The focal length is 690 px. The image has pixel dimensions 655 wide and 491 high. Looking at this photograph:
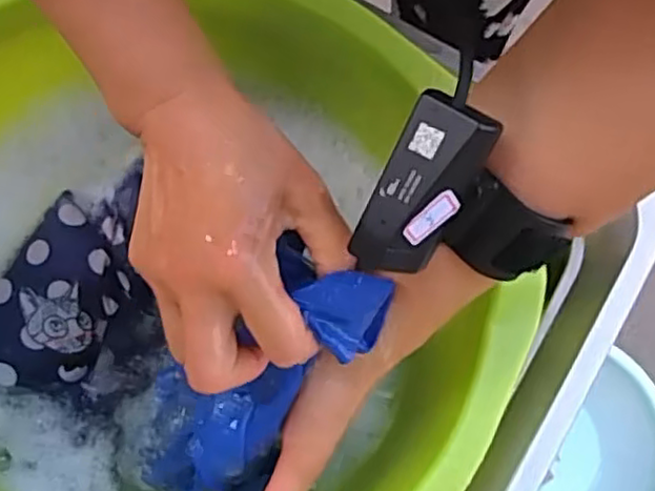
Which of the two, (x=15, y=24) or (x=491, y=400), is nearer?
(x=491, y=400)

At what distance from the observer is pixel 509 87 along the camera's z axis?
29.6cm

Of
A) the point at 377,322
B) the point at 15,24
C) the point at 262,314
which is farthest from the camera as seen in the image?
the point at 15,24

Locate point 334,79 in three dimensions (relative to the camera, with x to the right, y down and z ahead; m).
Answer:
(0.002, -0.105, 0.452)

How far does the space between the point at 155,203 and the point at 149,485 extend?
20.4 cm

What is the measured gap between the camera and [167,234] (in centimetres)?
30.9

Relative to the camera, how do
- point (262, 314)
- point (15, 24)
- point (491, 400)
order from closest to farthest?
point (262, 314), point (491, 400), point (15, 24)

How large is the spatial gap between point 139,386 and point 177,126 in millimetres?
224

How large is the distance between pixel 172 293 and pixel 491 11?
0.584 meters

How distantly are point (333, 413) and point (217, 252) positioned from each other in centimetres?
12.0

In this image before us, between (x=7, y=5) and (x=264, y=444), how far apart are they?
1.034 feet

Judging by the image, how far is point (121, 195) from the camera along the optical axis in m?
0.474

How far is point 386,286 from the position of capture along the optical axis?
32.5 centimetres

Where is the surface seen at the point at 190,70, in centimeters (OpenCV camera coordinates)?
(-6.2, -7.7, 30.4)

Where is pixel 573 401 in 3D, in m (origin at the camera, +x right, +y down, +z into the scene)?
(0.130, 0.085, 0.394)

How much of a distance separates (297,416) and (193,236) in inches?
4.85

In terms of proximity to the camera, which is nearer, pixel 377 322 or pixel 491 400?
pixel 377 322

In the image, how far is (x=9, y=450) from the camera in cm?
44.1

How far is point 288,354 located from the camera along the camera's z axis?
309mm

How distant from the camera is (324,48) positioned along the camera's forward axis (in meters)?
0.451

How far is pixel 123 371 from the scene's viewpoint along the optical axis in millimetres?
465

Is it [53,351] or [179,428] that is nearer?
[179,428]

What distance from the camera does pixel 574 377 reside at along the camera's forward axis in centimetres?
39.9
